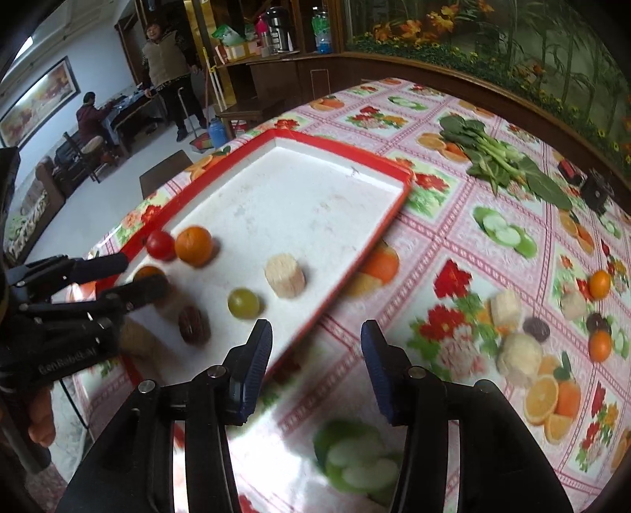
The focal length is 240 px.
Operator: depth from camera for the beige chunk near (285, 276)
Roughly is fine.
Robot: Approximately 6 inches
Operator: How far from the grape near (243, 303) is pixel (206, 255)? Roughly is fine.
Robot: Approximately 3 inches
Operator: Which is further into the scene, pixel (110, 238) or the dark wrinkled fruit near (193, 327)?
Robot: Pixel (110, 238)
Operator: What's the z-distance of the grape near (243, 303) from the camera? Roughly is fine.
Robot: Approximately 6 inches
Operator: Find the real distance, not the image one, between the beige chunk near (285, 276) and the dark wrinkled fruit near (193, 327). Roughly is fine.
Robot: Approximately 3 inches
Operator: what depth is pixel (221, 259) at
Roughly is fine.
Robot: Approximately 8 inches
